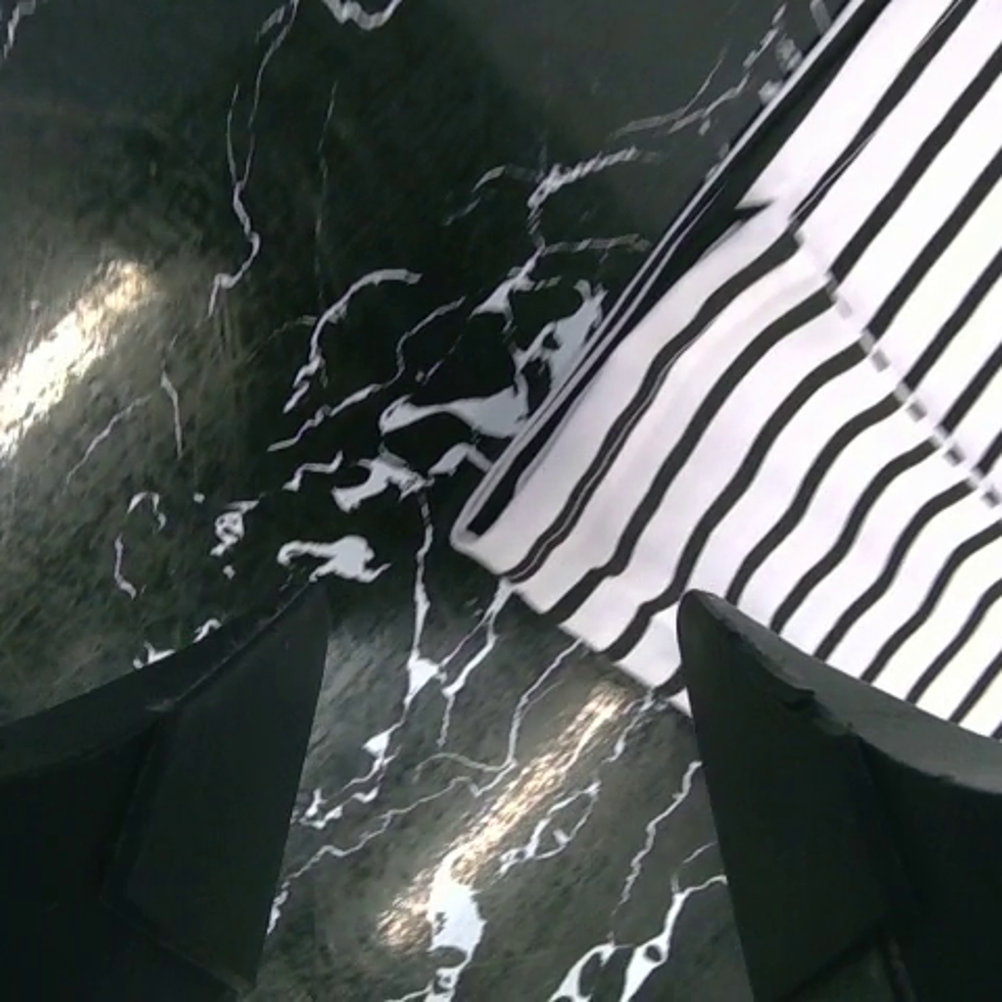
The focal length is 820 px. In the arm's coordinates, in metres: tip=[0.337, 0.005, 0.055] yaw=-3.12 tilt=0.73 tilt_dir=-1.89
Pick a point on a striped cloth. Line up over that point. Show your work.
Striped cloth: at (869, 412)
Spot straight below the gripper: (449, 555)
Offset right in the image: about 0.114 m
Offset up in the image: about 0.033 m
Image right, in the arm's axes = (cos(yaw), sin(yaw)) = (cos(-3.12), sin(-3.12)) = (-1.000, -0.022)
Image up, in the arm's axes = (-sin(yaw), cos(yaw)) = (0.022, -1.000)
Move = offset right * image right + offset up * image up = 0.114 * (-1.000, -0.022) + 0.033 * (0.022, -1.000) = (-0.113, -0.036) m
Goal = tip + move = (0.337, 0.005) + (-0.113, -0.036) = (0.224, -0.031) m
Distance to move = sqrt((-0.113)^2 + (-0.036)^2) = 0.119 m
Lined up before the move (within 0.02 m)? 0.119 >= 0.02, so no
